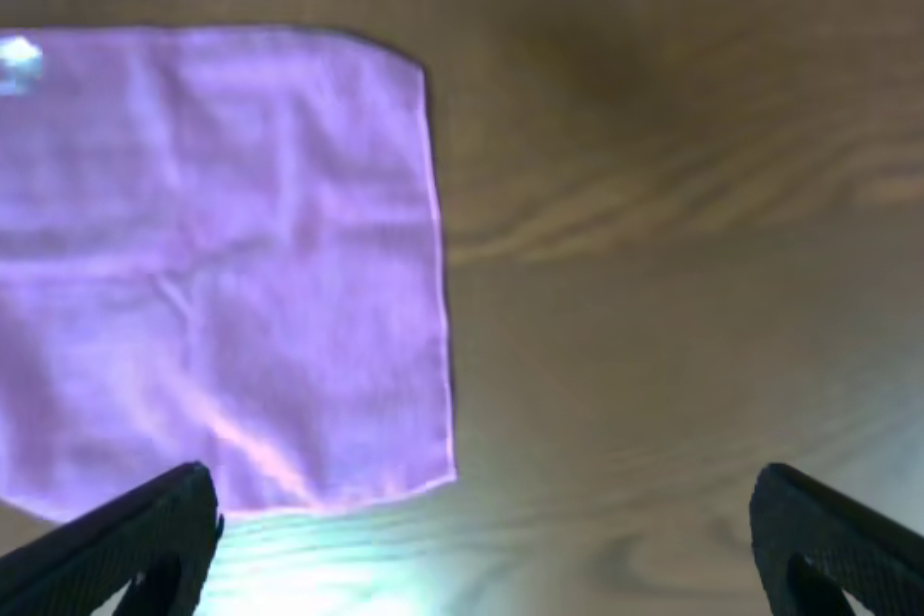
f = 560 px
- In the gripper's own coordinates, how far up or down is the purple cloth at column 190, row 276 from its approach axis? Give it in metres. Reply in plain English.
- Shift 0.048 m down.
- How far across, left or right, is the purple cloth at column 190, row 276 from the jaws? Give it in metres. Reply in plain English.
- Something like 0.168 m left.
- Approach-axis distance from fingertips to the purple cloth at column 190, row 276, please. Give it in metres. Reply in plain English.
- Around 0.228 m forward.
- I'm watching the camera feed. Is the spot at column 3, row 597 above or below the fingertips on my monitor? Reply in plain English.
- The spot at column 3, row 597 appears below the fingertips in the image.
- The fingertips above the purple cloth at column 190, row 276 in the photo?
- No.
